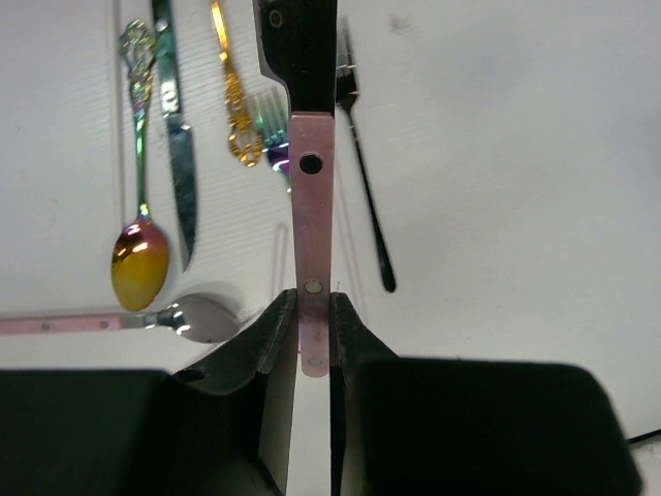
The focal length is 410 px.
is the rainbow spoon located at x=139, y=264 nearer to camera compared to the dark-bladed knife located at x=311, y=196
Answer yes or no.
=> No.
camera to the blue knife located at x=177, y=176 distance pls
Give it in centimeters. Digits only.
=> 30.4
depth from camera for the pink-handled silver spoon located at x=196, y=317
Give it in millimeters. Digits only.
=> 320
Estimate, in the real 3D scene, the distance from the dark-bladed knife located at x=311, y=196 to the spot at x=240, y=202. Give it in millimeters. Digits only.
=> 212
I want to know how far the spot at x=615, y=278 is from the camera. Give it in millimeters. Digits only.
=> 365
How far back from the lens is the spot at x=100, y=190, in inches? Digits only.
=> 11.9
